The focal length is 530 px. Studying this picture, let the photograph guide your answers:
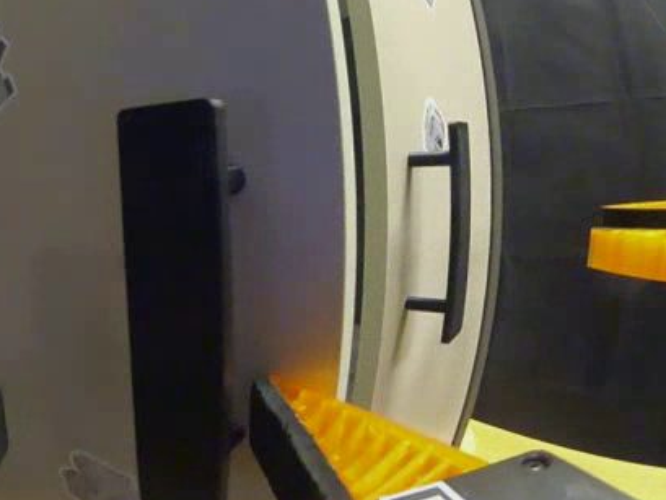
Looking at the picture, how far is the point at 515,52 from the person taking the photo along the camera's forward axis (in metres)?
1.062

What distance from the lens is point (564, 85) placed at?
1.016 metres

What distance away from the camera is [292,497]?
0.116 metres

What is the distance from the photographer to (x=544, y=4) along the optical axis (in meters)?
0.989

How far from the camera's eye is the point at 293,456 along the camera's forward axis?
11.9cm

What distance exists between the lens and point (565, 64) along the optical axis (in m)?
1.002

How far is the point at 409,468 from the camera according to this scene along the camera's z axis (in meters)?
0.110

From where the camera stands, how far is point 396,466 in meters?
0.111
